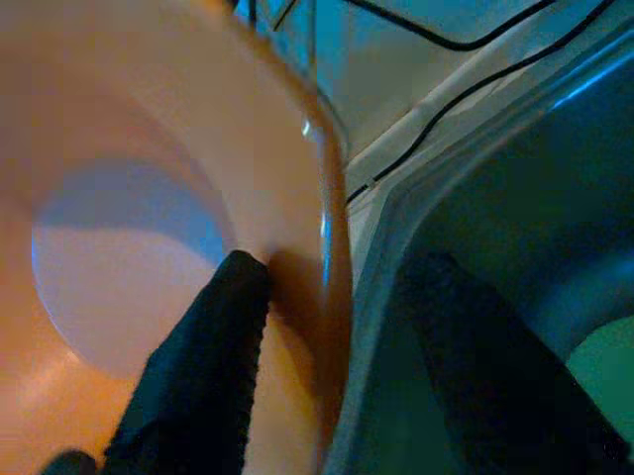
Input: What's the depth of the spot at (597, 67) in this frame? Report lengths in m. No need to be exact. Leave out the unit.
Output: 0.26
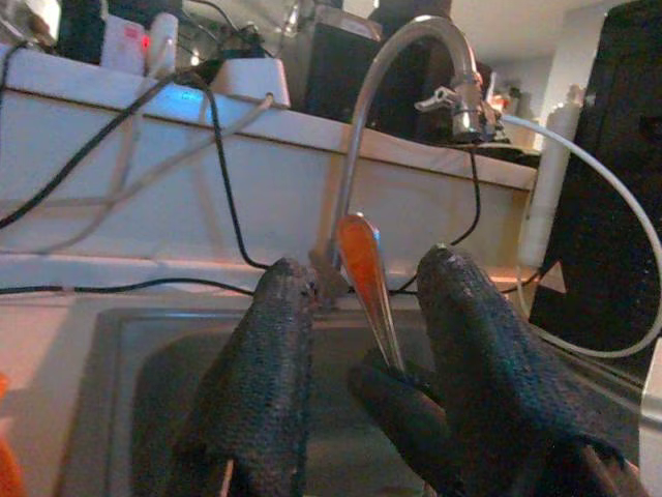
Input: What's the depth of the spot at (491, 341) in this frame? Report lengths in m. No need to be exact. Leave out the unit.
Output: 0.07
